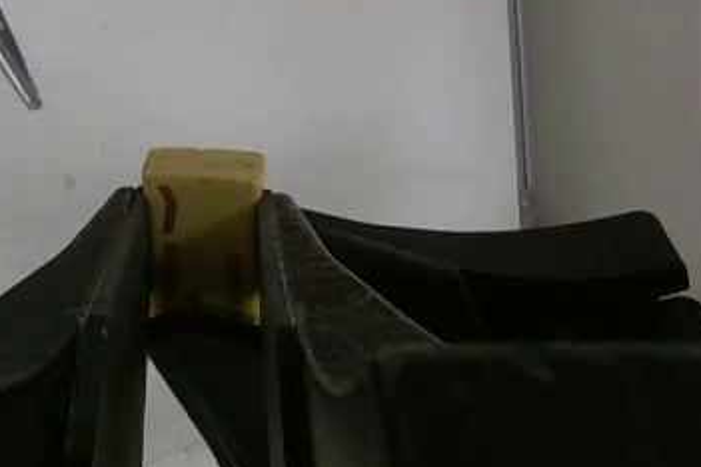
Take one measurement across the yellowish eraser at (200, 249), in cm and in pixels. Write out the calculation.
Actual size: about 2.9 cm
Opposite edges: (198, 310), (205, 150)
Apparent size = sqrt((205 - 198)^2 + (310 - 150)^2) = 160 px
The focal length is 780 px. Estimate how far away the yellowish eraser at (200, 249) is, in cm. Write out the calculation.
Depth = focal length * actual size / apparent size = 780 * 2.9 / 160 = 14.1 cm
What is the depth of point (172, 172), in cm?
13.6
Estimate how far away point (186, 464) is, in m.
0.44
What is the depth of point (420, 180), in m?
0.61
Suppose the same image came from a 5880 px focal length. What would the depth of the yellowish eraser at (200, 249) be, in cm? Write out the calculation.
Depth = focal length * actual size / apparent size = 5880 * 2.9 / 160 = 106.6 cm
